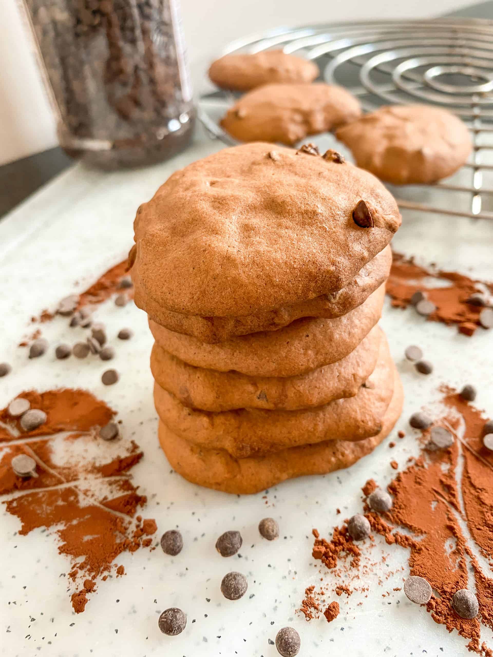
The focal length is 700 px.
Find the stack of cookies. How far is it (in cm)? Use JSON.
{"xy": [266, 314], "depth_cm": 18.0}
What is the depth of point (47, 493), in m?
0.225
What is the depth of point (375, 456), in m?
0.231
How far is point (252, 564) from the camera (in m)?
0.204
